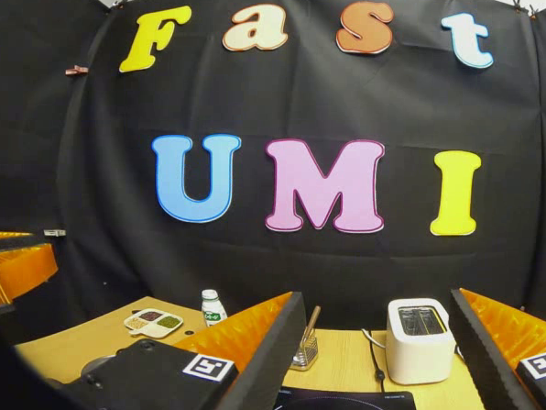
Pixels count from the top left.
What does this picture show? A gripper with orange and black fingers is in front of a wooden table holding a few household items, with colorful letters on a black cloth behind it.
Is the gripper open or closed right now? The gripper is open.
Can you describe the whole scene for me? A light wooden table stands in front of a black cloth backdrop decorated with big colorful letters spelling "Fast UMI". On the table are a white boxy appliance, a divided dish, a bottle with a white cap and a small container holding sticks or utensils. Orange and black gripper fingers with black-and-white square markers reach in from the bottom of the view.
So how far away from us is the divided dish located at (x=154, y=322) in this picture (m)? 0.810
